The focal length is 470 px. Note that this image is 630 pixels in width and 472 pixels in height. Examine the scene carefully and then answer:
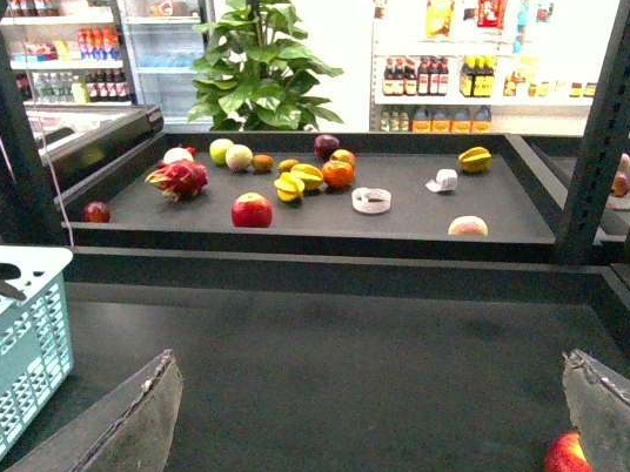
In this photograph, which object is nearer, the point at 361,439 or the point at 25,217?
the point at 361,439

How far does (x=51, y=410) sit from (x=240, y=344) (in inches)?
10.88

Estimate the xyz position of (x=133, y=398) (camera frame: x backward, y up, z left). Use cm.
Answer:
(-8.0, -2.8, 3.1)

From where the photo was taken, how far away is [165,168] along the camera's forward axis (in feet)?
4.155

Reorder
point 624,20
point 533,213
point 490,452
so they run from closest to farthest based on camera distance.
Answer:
point 490,452 → point 624,20 → point 533,213

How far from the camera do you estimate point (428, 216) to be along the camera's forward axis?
1.144m

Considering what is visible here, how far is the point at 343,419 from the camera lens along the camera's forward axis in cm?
61.6

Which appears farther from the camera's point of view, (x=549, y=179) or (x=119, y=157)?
(x=119, y=157)

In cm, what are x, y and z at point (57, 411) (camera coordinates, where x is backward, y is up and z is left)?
(-62.8, -23.9, 35.1)

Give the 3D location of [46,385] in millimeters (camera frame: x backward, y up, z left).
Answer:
(-611, -198, 355)

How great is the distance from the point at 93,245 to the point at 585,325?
948 mm

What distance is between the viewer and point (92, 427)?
0.242 ft

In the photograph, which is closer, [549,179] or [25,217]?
[25,217]

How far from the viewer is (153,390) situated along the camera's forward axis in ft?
0.276

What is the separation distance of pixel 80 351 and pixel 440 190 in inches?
37.17

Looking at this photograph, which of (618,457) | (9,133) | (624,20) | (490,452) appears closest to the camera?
(618,457)

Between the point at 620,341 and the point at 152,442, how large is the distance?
0.814m

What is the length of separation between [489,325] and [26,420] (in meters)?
0.686

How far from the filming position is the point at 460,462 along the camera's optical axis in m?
0.554

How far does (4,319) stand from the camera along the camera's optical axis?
506 millimetres

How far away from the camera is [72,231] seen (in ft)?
3.186

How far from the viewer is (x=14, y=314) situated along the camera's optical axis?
0.520 m

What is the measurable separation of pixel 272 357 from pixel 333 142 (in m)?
0.955
